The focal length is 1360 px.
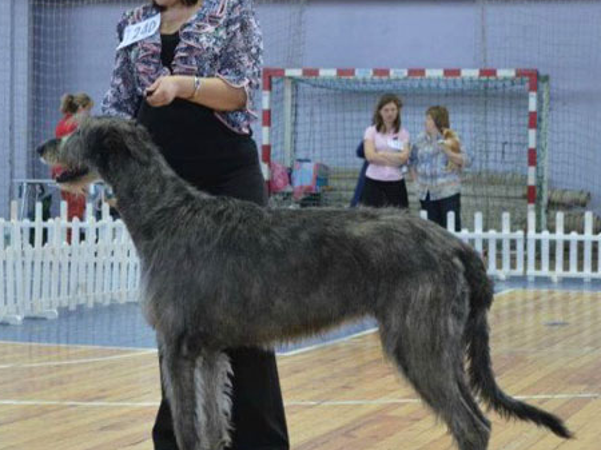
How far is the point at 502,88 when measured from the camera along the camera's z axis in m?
17.6

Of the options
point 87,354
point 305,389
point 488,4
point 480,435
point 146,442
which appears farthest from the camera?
point 488,4

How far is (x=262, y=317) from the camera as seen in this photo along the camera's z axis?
4537mm

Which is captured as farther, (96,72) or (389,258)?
(96,72)

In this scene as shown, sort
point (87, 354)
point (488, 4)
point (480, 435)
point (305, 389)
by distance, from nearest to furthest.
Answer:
point (480, 435) < point (305, 389) < point (87, 354) < point (488, 4)

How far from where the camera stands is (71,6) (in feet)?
63.6

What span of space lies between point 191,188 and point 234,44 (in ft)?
1.91

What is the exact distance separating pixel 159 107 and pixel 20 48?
48.3 feet

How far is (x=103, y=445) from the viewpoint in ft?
18.3

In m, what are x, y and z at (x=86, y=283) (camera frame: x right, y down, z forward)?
(-1.75, 0.48, 11.08)

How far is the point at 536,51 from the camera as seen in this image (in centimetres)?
1761

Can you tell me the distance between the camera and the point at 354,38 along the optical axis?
18410mm

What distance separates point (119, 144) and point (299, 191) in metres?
12.6

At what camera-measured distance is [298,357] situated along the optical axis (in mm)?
8413

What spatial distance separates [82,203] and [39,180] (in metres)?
2.23

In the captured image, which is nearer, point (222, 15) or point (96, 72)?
point (222, 15)

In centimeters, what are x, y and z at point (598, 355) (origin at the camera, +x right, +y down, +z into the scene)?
(185, 81, 846)

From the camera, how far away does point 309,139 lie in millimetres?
18460

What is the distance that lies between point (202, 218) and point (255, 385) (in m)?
0.79

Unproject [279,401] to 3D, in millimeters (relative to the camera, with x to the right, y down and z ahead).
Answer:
(-79, 671, 5185)

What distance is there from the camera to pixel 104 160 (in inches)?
185

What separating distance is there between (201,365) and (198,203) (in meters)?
0.55
